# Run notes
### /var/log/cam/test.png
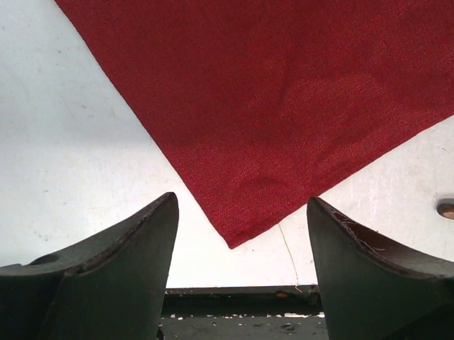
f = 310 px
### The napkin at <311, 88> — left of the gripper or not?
No.

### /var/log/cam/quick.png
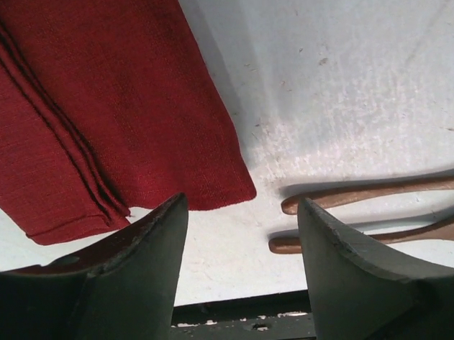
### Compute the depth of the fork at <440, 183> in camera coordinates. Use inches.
6.5 inches.

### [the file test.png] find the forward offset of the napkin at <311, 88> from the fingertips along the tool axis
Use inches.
3.7 inches.

